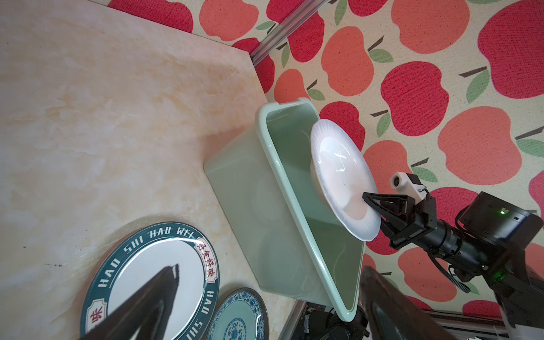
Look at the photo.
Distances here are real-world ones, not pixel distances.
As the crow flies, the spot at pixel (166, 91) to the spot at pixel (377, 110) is 57 centimeters.
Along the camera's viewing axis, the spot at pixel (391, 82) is 54 centimeters out.
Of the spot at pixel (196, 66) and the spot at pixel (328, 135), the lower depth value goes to the spot at pixel (328, 135).
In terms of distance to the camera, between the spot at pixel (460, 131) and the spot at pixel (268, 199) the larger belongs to the spot at pixel (460, 131).
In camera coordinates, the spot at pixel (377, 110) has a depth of 57 centimeters.
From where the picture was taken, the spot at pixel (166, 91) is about 39 centimeters away.
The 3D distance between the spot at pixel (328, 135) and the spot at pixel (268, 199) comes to 16 centimeters.
